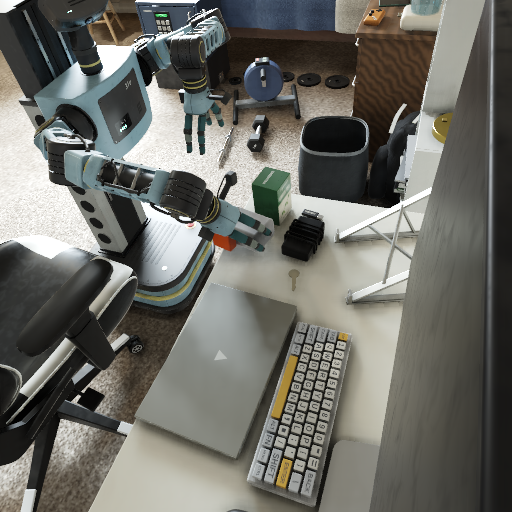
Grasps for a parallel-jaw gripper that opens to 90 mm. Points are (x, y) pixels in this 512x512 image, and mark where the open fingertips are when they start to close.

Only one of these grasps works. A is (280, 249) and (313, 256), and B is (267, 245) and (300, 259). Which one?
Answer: A

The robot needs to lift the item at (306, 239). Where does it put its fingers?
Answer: [[283, 238], [321, 244]]

